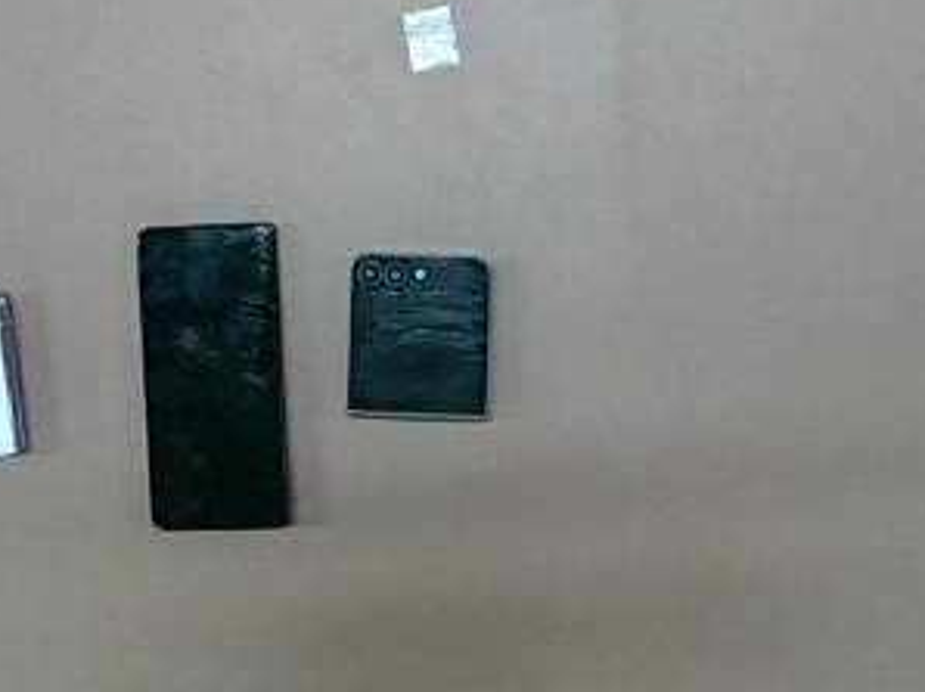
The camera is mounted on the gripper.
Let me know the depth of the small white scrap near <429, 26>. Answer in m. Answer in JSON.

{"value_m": 0.604}

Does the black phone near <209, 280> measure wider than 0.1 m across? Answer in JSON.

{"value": false}

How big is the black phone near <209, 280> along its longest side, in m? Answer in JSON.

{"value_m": 0.157}

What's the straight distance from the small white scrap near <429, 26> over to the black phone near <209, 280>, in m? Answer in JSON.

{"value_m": 0.170}

